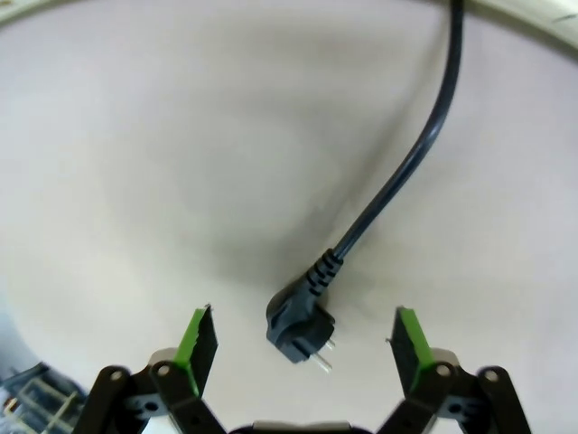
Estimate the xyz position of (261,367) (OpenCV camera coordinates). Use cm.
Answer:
(-2.1, 10.5, 22.4)

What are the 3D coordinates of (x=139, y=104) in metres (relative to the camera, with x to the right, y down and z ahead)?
(-0.085, -0.068, 0.164)

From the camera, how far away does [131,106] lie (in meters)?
0.17

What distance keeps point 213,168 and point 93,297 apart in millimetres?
166

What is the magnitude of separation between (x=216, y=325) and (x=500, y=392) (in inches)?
7.24

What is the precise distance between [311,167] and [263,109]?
3.7 cm

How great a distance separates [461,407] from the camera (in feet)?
0.26

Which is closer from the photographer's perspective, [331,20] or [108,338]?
[331,20]

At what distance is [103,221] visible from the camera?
20.1 cm

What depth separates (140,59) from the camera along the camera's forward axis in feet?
0.50

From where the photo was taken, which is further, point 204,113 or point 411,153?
point 204,113

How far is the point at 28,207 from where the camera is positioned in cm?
21.5

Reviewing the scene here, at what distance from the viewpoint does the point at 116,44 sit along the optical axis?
5.95 inches

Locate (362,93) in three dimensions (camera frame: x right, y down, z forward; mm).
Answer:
(34, -61, 142)

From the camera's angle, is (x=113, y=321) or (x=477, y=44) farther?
(x=113, y=321)

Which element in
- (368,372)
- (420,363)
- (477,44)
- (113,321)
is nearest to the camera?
(420,363)

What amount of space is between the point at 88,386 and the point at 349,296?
0.34m

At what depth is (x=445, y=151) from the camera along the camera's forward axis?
0.14m

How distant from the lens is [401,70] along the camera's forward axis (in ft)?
0.44

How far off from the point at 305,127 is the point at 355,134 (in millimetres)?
24

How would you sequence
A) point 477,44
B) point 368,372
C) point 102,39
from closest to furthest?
point 477,44 → point 102,39 → point 368,372

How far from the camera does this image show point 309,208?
17.0 centimetres

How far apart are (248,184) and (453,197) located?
107mm
